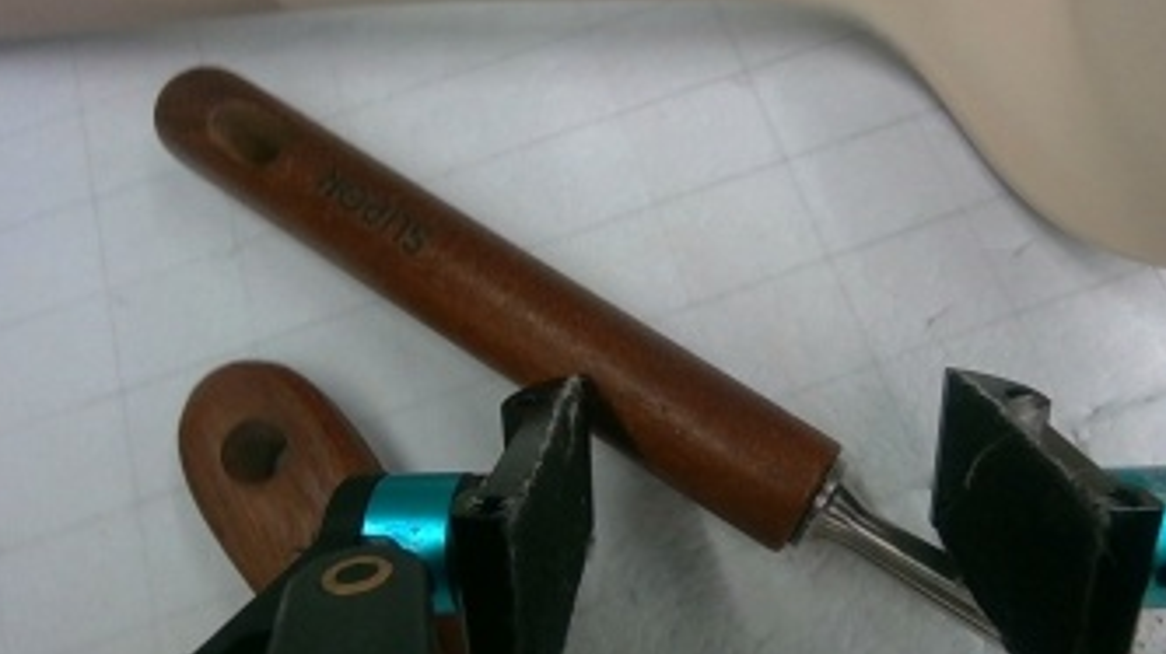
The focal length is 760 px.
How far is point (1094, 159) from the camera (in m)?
0.12
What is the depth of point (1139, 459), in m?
0.11
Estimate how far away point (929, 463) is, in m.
0.12
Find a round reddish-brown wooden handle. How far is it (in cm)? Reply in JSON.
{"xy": [488, 302], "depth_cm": 11.3}
